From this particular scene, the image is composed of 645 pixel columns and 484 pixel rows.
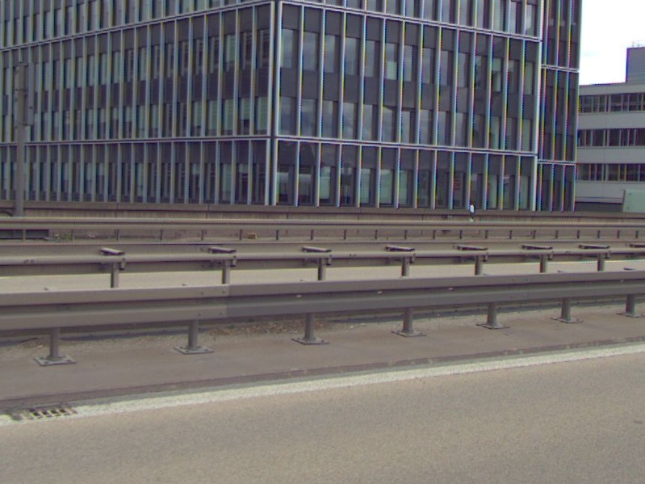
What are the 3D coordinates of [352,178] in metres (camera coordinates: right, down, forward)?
(1.94, -4.21, 54.55)

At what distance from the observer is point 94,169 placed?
62.5m

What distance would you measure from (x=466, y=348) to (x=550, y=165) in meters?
72.2

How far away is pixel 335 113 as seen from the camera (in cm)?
5322

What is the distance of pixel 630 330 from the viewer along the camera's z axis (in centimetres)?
996

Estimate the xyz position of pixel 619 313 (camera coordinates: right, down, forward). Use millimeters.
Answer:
(3858, 883, 10911)

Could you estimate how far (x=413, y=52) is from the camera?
56.5 meters

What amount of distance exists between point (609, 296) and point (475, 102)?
162 feet

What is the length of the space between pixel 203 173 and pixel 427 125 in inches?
647

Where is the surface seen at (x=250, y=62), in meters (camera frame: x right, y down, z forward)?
(-4.74, -11.30, 51.41)

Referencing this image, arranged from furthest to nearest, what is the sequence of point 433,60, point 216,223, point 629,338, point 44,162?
1. point 44,162
2. point 433,60
3. point 216,223
4. point 629,338

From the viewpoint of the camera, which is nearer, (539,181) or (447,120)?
(447,120)

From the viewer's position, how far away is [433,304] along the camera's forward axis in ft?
33.5

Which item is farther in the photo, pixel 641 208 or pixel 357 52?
pixel 357 52

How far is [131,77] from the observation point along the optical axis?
58829mm

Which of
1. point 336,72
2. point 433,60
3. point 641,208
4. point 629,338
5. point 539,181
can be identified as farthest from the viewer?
point 539,181

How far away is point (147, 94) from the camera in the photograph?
190 ft

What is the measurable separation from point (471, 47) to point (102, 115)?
28580 millimetres

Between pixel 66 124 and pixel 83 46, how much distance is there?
628 centimetres

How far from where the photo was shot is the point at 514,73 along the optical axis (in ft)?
202

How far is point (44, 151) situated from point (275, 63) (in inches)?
1035

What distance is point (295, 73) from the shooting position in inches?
2019

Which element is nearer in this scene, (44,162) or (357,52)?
(357,52)
